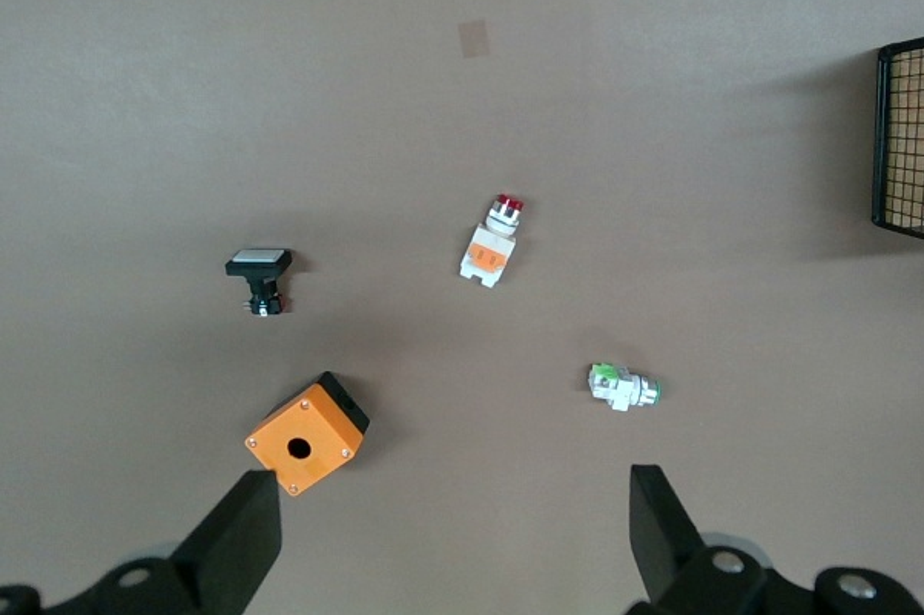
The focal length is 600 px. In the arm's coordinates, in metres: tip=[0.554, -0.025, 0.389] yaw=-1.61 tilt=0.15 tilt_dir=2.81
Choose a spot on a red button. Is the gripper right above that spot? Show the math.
Red button: pixel (491, 244)
Going straight down, the gripper lands at: (502, 229)
Gap right in the image ~ -0.008 m
Gap up in the image ~ -0.013 m
Image right, in the arm's axes = (cos(yaw), sin(yaw)) = (cos(-1.61), sin(-1.61)) = (-0.039, -0.999)
Image up, in the arm's axes = (-sin(yaw), cos(yaw)) = (0.999, -0.039)
Move = gap right * image right + gap up * image up = -0.008 * (-0.039, -0.999) + (-0.013) * (0.999, -0.039) = (-0.013, 0.008) m
Goal = tip + move = (0.554, -0.025) + (-0.013, 0.008) = (0.541, -0.017) m
Distance to move = sqrt((-0.013)**2 + 0.008**2) = 0.015 m
Lined up (within 0.02 m)? 0.015 < 0.02, so yes
